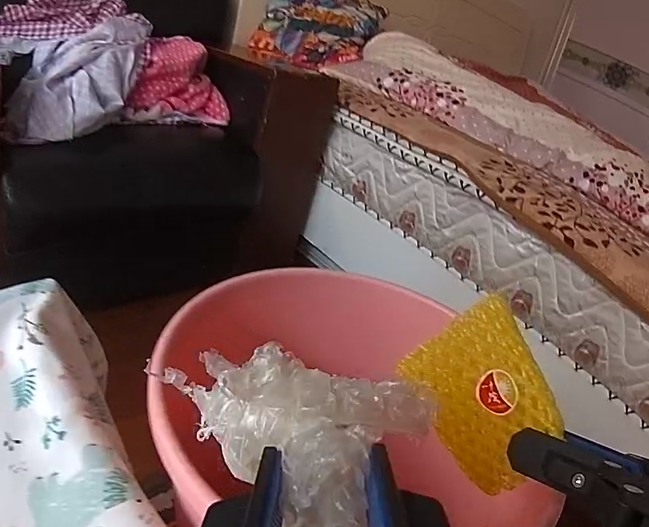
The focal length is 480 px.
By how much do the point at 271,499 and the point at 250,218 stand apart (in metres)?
1.045

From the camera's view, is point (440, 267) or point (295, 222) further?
point (295, 222)

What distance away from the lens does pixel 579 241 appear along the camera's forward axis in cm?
73.4

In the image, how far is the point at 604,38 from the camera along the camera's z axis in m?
2.468

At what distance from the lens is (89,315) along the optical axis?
94.6 cm

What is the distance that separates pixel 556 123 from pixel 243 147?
782mm

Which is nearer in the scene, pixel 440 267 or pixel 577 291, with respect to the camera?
pixel 577 291

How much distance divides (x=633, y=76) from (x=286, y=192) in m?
2.566

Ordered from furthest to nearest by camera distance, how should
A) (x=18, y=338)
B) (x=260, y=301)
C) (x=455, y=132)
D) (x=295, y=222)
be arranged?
1. (x=295, y=222)
2. (x=455, y=132)
3. (x=260, y=301)
4. (x=18, y=338)

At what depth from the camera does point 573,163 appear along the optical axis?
3.213 feet

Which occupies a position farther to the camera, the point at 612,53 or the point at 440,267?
the point at 612,53

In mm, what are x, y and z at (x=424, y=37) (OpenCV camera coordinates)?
(423, -997, 1896)

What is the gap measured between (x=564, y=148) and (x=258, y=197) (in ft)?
2.366

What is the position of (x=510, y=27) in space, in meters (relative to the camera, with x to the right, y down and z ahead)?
(0.991, -1.333, 2.269)

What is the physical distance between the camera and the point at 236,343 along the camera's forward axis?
0.958 feet

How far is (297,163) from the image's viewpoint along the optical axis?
1130mm

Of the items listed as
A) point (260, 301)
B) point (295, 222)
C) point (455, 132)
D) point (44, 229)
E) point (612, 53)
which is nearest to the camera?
point (260, 301)

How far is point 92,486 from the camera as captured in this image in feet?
0.580

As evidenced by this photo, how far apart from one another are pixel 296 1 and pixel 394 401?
1.539 m

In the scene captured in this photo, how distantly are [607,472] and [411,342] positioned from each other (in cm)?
20.6

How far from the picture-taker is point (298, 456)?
0.393 ft

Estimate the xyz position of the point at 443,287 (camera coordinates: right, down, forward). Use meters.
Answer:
(0.246, 0.046, 0.975)

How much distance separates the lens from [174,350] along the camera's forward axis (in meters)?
0.228
